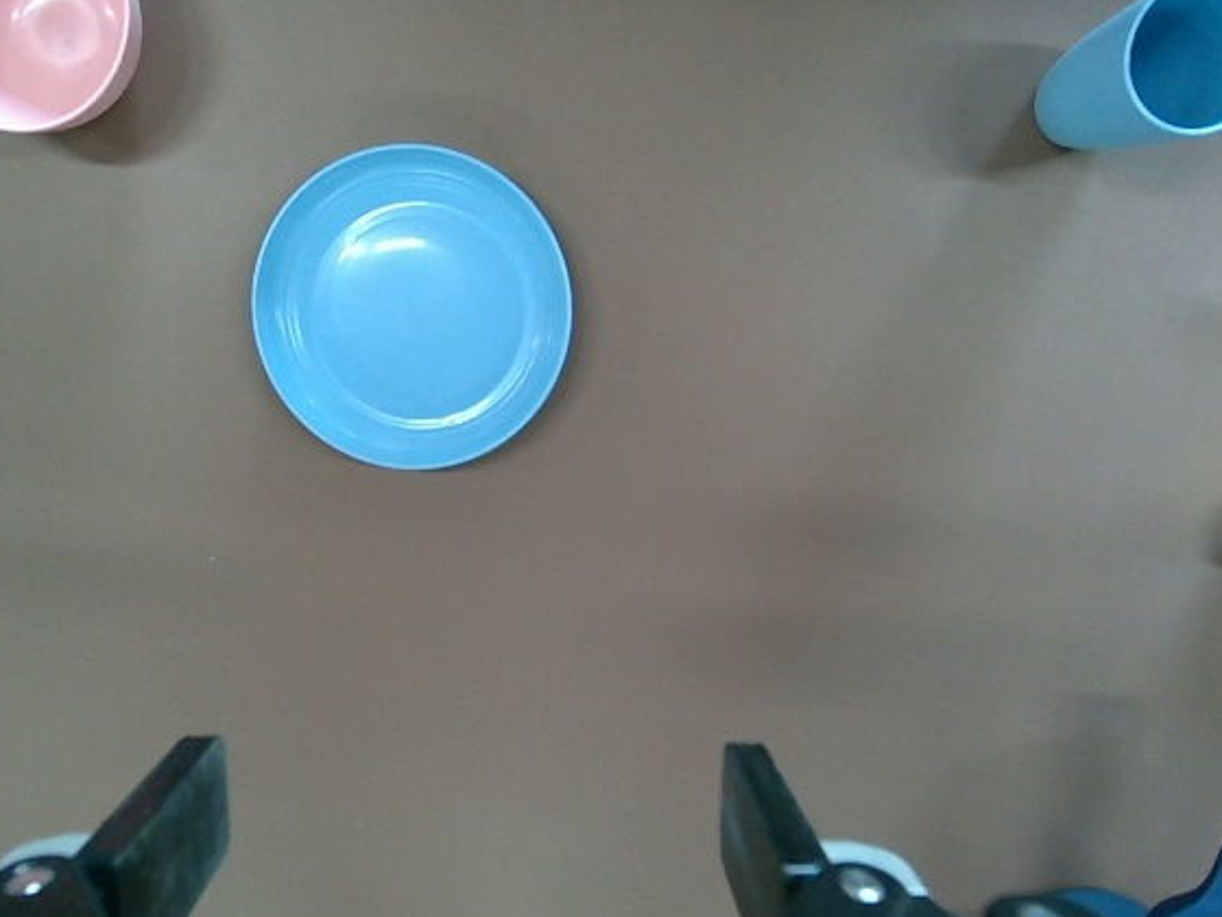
object width the blue plate at (413, 287) - 7.8 inches.
depth reading for the pink bowl at (16, 20) - 20.1 inches.
